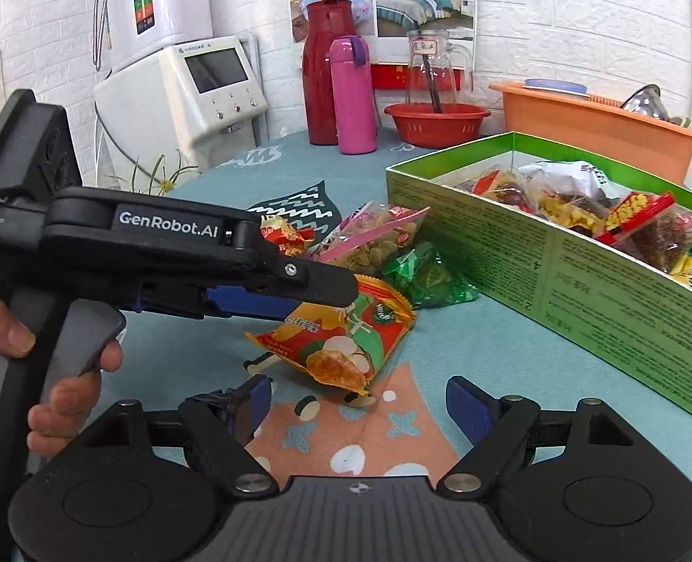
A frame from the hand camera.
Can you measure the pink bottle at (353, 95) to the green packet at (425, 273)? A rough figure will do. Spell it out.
Thirty-nine centimetres.
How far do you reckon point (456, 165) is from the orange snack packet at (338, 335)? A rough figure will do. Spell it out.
Twenty-one centimetres.
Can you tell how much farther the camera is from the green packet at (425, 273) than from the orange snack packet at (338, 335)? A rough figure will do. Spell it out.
Four centimetres.
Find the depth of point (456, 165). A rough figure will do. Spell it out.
Thirty centimetres.
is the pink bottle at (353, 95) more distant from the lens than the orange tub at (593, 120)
Yes.
